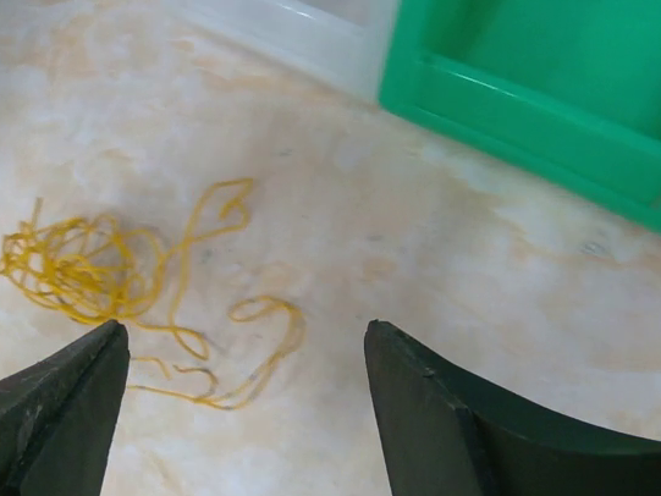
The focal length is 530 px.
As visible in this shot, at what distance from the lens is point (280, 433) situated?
24.4 centimetres

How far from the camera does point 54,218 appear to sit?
0.939ft

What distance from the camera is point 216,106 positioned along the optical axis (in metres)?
0.271

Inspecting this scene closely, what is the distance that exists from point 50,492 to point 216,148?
0.673 ft

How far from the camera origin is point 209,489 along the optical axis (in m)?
0.248

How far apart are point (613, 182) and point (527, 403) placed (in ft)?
0.420

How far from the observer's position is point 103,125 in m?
0.286

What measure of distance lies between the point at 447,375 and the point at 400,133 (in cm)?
16.4

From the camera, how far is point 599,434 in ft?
0.250

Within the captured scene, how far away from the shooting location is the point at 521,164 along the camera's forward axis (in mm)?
209

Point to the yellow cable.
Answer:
(111, 273)

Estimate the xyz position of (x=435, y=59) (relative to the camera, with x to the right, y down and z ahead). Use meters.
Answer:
(0.037, -0.069, 0.199)

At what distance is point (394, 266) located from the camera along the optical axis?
24.2 centimetres

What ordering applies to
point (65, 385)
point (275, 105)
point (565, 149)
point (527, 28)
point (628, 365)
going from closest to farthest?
point (65, 385) < point (565, 149) < point (628, 365) < point (527, 28) < point (275, 105)

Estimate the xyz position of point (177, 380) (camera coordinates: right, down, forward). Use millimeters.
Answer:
(-77, 67, 258)

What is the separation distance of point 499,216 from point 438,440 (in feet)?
0.511

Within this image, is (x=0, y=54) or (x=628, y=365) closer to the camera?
(x=628, y=365)

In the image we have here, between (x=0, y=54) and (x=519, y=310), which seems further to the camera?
(x=0, y=54)
